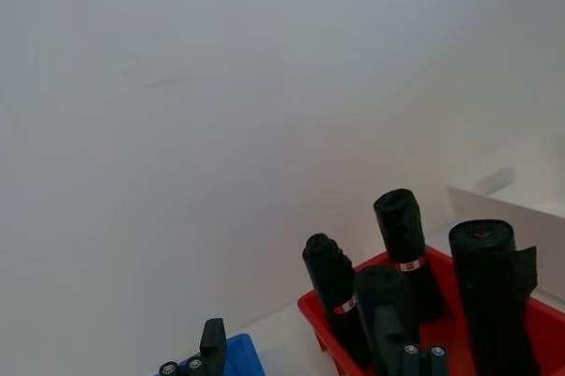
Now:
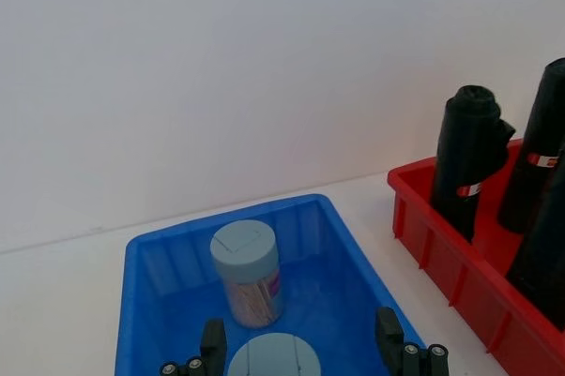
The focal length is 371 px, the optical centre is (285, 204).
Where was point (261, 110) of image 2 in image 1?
[196, 271]
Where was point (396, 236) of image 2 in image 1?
[322, 350]
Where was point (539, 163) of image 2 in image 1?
[401, 269]
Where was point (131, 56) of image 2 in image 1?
[87, 262]
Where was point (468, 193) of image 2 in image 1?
[344, 311]
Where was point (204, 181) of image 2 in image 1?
[165, 337]
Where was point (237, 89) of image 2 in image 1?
[173, 262]
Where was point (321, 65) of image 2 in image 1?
[233, 227]
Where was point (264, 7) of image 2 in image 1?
[177, 203]
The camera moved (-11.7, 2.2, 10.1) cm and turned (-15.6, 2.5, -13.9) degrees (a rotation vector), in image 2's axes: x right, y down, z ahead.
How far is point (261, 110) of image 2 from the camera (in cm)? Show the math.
In image 1: (196, 271)
Lens distortion: small
Corrected for the turn = (196, 271) rotated by (15.6, -2.5, 13.9) degrees = (178, 145)
Parallax in x = 178 - 261 = -83 px
Pixels from centre = 178 - 285 = -107 px
Depth = (focal length × move right - pixels from centre × move ahead) / parallax = (371 × (-11.7) - (-107) × 10.1) / (-83) = (-4340.7 - (-1080.7)) / (-83) = -3260 / (-83) = 39.3 cm
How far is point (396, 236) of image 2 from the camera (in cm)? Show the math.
In image 1: (322, 350)
Lens distortion: small
Corrected for the turn = (322, 350) rotated by (15.6, -2.5, 13.9) degrees = (282, 245)
Parallax in x = 282 - 396 = -114 px
Pixels from centre = 282 - 285 = -3 px
Depth = (focal length × move right - pixels from centre × move ahead) / parallax = (371 × (-11.7) - (-3) × 10.1) / (-114) = (-4340.7 - (-30.3)) / (-114) = -4310.4 / (-114) = 37.8 cm
